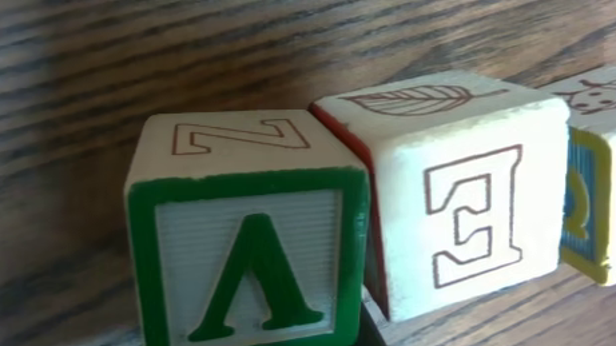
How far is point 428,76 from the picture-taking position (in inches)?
3.24

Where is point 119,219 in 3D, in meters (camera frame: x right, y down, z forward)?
(-0.035, 0.009, 0.081)

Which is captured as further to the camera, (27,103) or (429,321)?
(429,321)

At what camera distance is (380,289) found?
65 mm

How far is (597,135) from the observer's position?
0.07m

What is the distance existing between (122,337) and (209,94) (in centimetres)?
5.4

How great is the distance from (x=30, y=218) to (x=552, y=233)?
8.8 cm

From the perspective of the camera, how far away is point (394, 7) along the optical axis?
80 millimetres

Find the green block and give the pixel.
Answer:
(249, 267)

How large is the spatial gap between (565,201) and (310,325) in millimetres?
52

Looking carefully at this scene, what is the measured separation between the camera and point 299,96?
0.08 m

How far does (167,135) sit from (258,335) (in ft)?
0.10

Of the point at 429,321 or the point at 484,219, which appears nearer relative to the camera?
the point at 484,219

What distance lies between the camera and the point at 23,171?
73 millimetres

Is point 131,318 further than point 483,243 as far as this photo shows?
Yes

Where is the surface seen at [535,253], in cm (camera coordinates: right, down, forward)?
(3.6, 1.3, 6.9)

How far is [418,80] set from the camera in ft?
0.27

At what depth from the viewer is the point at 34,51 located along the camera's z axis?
0.221 feet
